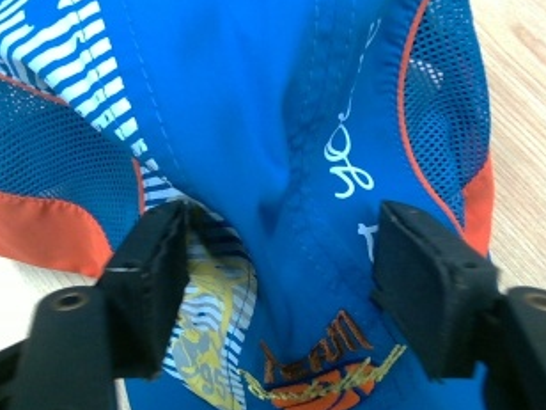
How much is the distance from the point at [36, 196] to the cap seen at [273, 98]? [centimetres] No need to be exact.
Roughly 10 centimeters.
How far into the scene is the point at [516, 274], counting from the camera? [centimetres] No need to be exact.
It's 17 centimeters away.
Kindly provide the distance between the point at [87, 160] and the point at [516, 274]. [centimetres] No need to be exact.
Best guess: 18 centimeters.
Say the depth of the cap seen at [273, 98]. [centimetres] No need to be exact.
It's about 8 centimeters away.
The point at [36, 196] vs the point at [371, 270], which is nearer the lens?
The point at [371, 270] sits closer.
